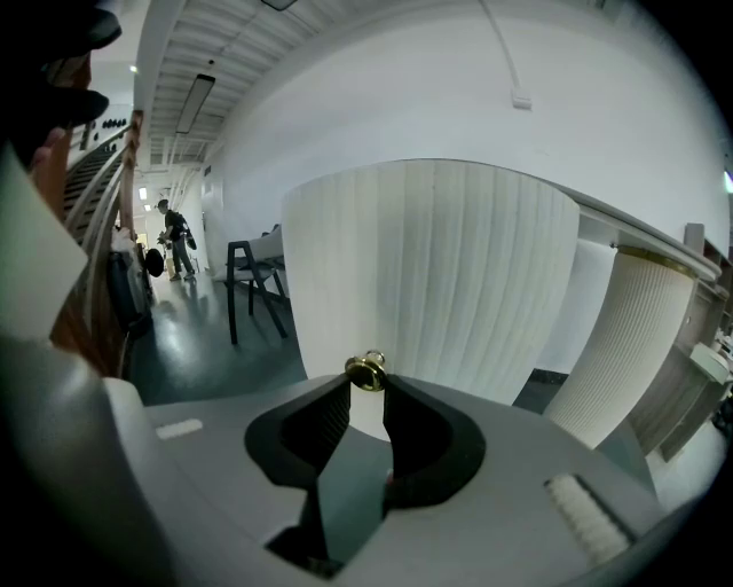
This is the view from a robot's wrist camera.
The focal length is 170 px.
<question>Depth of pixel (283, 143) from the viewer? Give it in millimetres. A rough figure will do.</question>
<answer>roughly 991 mm</answer>
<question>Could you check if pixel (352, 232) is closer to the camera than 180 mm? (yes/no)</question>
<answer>yes</answer>
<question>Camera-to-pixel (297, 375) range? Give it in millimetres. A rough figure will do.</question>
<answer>roughly 753 mm</answer>
